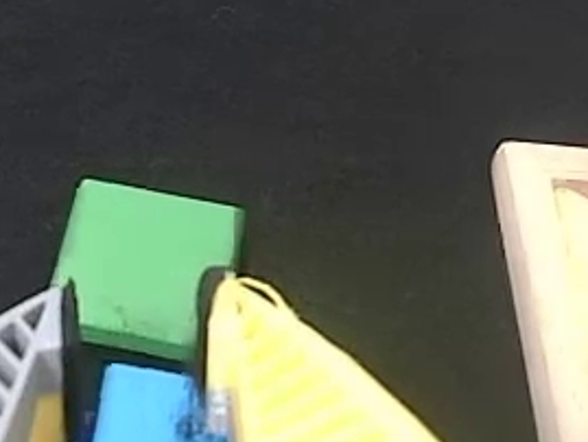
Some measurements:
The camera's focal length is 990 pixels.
From this vantage point, how far off is the point at [392, 75]? Roughly is fine. Reply in plain English. -> In camera coordinates, the point at [392, 75] has a depth of 252 millimeters.
What is the distance between the camera and the point at [403, 86]? Roughly is fine. Reply in plain English. -> The depth of the point at [403, 86] is 251 millimeters.
Give the depth of the point at [219, 119] relative to the camera. Roughly is fine. Reply in plain English. -> From the look of it, the point at [219, 119] is 235 millimeters from the camera.
Depth estimate for the point at [486, 429], please. Roughly is fine. Reply in plain English. -> The distance from the camera to the point at [486, 429] is 207 millimeters.
depth of the point at [36, 195]
Roughly is fine. Reply in plain English. -> The point at [36, 195] sits 214 millimeters from the camera.
Estimate the distance from the camera to the point at [350, 178]. Roughly is fine. Reply in plain English. -> From the look of it, the point at [350, 178] is 233 millimeters from the camera.
